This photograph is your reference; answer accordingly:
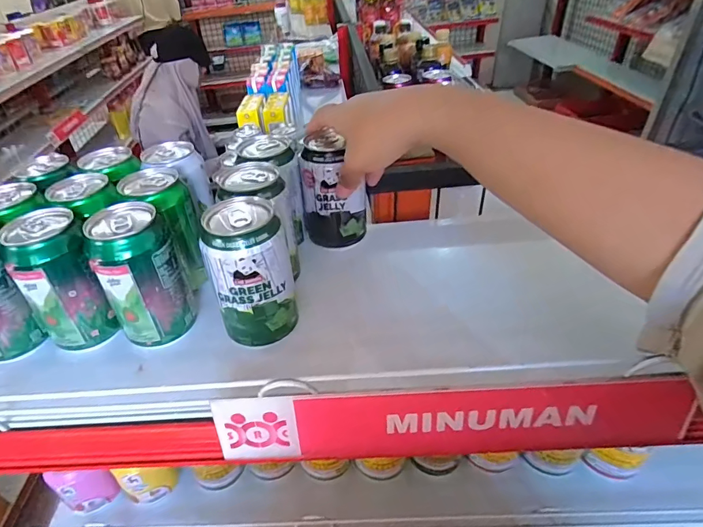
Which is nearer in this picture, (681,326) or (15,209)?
(681,326)

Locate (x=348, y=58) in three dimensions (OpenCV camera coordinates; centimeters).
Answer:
(-1.5, -56.5, 117.0)

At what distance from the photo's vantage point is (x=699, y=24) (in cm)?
150.7

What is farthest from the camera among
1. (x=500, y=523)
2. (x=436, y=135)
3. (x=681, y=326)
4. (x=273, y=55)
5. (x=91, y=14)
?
(x=91, y=14)

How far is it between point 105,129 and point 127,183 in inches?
96.46

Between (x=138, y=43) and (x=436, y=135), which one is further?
(x=138, y=43)

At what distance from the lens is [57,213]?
0.320 meters

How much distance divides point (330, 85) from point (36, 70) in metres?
1.390

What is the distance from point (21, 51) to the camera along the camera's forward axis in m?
1.537

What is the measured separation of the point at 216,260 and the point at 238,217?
0.116 feet

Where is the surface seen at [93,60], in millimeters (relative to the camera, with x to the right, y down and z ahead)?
(-1479, -1160, 2276)

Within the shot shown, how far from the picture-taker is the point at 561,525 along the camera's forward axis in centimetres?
46.7

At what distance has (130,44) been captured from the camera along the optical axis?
2.288m

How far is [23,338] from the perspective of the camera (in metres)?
0.338

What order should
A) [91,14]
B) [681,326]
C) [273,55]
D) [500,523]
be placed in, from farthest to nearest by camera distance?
[91,14]
[273,55]
[500,523]
[681,326]

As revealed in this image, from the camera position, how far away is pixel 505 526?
46.5 centimetres

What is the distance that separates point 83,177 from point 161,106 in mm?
1453

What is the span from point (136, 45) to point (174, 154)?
2457 mm

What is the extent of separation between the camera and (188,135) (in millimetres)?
1673

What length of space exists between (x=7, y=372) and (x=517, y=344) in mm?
439

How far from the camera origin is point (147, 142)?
5.481 feet

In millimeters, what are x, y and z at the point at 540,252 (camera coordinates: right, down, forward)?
(162, -10, 389)

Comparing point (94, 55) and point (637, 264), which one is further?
point (94, 55)
